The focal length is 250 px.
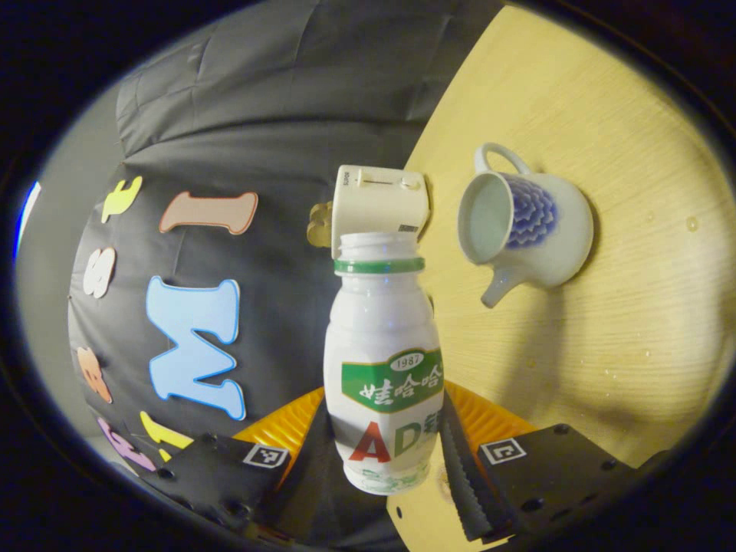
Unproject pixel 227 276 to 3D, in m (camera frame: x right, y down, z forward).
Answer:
(-0.349, -0.001, 0.537)

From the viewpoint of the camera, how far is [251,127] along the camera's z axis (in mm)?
626

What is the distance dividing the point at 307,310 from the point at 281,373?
17.8 centimetres

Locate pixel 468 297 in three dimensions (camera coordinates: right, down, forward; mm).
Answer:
(121, 29, 279)

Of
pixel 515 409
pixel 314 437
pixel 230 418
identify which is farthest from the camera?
pixel 230 418

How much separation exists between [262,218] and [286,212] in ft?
0.22

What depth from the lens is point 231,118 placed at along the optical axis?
576 mm

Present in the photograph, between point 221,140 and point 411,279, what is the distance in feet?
3.11

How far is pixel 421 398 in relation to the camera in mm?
87

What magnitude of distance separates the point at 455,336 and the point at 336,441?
9.51 inches

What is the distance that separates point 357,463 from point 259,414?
51.1 centimetres

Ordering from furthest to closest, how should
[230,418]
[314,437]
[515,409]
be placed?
[230,418]
[515,409]
[314,437]

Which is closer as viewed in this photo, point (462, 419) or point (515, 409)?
point (462, 419)

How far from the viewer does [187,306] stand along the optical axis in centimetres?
49.6

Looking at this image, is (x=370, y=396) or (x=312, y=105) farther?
(x=312, y=105)

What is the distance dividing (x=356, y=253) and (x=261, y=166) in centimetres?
74.1

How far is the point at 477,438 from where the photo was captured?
0.07m

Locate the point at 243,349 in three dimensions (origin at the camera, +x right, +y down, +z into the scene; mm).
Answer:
(-292, 193, 494)

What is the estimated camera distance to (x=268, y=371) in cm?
48.9

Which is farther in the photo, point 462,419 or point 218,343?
point 218,343

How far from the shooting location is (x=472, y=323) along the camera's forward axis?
26.3cm

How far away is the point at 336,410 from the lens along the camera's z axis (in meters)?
0.09

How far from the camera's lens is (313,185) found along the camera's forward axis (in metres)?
0.64
